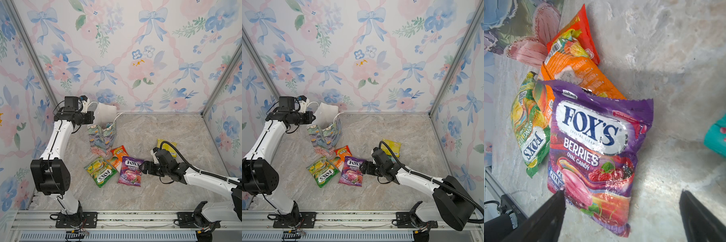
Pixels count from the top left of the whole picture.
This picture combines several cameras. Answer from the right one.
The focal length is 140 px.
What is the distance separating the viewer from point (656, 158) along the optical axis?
0.142 m

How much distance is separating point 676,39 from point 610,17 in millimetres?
101

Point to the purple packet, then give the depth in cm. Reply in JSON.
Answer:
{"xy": [594, 146], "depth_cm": 13.7}

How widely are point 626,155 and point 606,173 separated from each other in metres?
0.029

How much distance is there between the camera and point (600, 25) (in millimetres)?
195

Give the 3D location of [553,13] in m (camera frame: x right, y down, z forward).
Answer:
(-0.085, -0.172, 0.245)

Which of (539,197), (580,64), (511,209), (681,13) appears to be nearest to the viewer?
(681,13)

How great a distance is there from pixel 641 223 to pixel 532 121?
232mm

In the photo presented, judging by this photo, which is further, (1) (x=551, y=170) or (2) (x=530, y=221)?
(1) (x=551, y=170)

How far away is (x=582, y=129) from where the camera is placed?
149 mm

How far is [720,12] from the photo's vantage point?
0.104 meters

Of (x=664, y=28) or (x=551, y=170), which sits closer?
(x=664, y=28)

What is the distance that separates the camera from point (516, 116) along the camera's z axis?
11.72 inches

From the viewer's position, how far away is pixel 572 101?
16.1 centimetres

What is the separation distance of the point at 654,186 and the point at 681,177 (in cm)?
3.2

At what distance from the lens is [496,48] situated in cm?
21.7

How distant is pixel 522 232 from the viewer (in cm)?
6.7

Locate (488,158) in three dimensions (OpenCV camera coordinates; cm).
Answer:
(-45.3, 13.7, 60.3)
